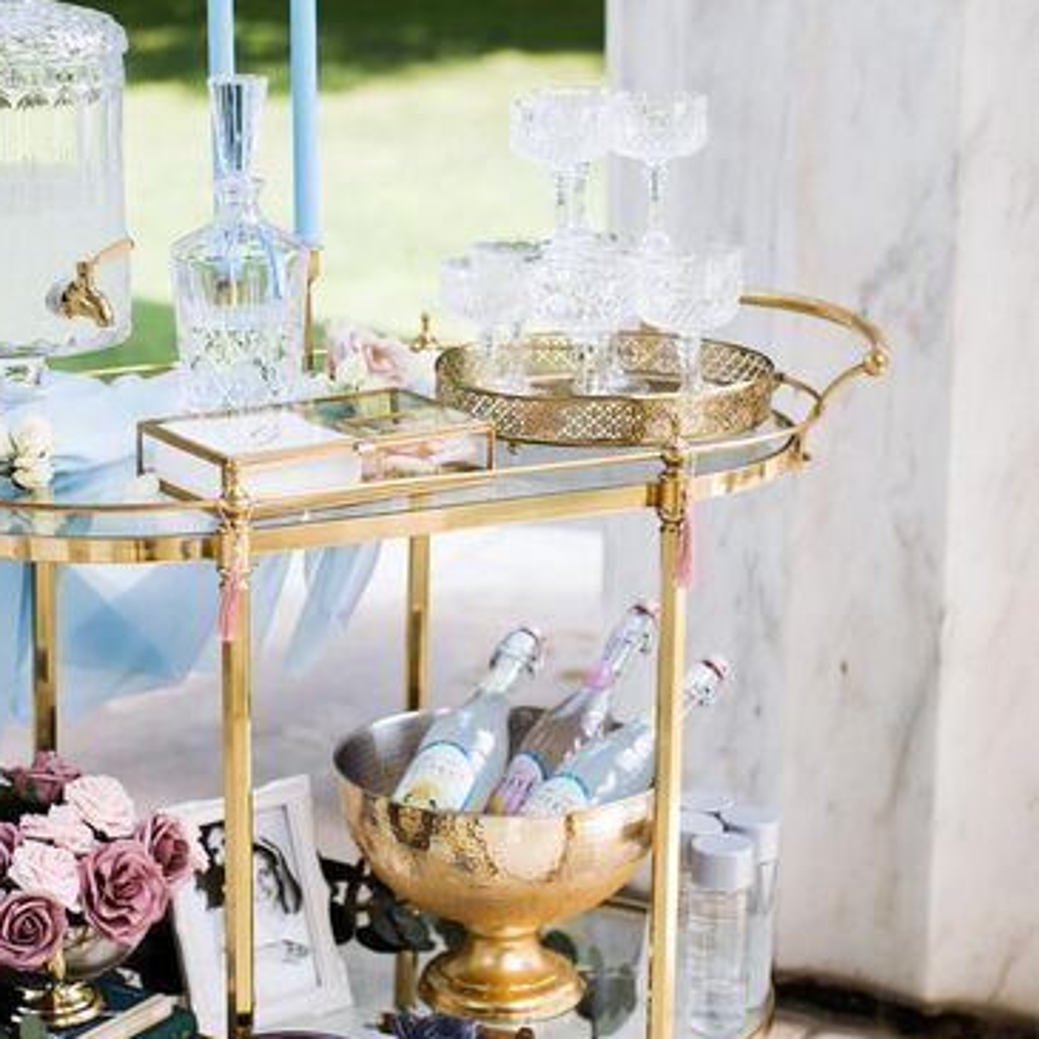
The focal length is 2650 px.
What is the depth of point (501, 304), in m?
2.67
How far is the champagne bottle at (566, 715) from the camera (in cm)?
287.7
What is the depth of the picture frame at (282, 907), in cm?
287.1
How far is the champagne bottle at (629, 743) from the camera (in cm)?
285.7
